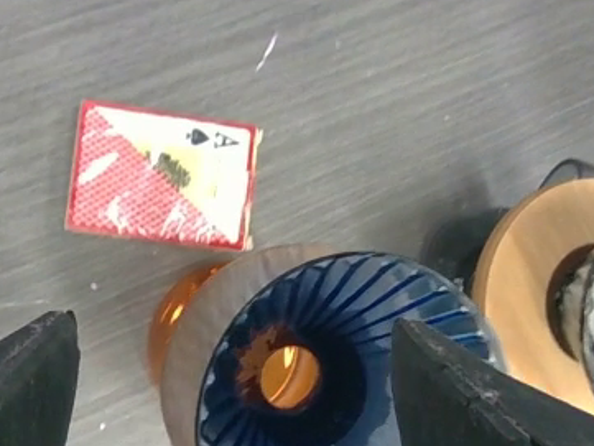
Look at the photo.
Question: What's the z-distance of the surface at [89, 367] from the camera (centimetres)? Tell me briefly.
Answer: The z-distance from the camera to the surface at [89, 367] is 36.1 centimetres.

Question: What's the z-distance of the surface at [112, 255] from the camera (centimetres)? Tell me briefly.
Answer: The z-distance from the camera to the surface at [112, 255] is 36.8 centimetres.

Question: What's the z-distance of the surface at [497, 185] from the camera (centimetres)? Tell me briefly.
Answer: The z-distance from the camera to the surface at [497, 185] is 43.9 centimetres.

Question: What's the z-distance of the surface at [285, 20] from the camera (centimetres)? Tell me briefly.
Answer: The z-distance from the camera to the surface at [285, 20] is 40.3 centimetres.

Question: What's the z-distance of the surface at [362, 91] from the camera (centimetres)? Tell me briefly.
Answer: The z-distance from the camera to the surface at [362, 91] is 41.5 centimetres.

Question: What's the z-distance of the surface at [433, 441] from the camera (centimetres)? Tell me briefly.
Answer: The z-distance from the camera to the surface at [433, 441] is 11.5 centimetres.

